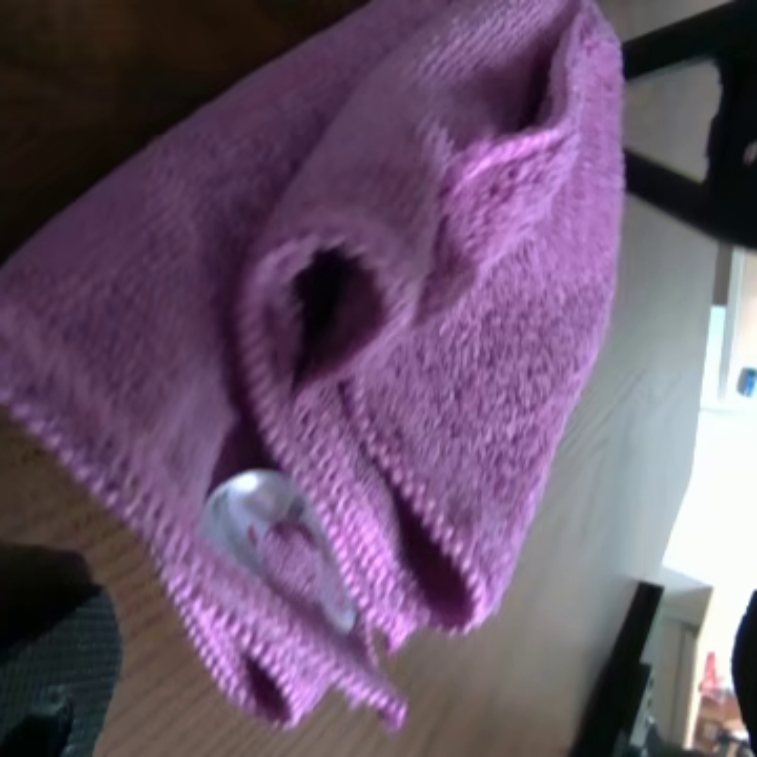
Which way should the end effector shift to line up with the cloth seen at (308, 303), left or right?
Answer: Left
Tell me whether the hand should shift up or down, as the wrist camera sees it, to point at the cloth.
Answer: Up
With 0.03m more along my pointing direction, would I still be short of the cloth?
Answer: No
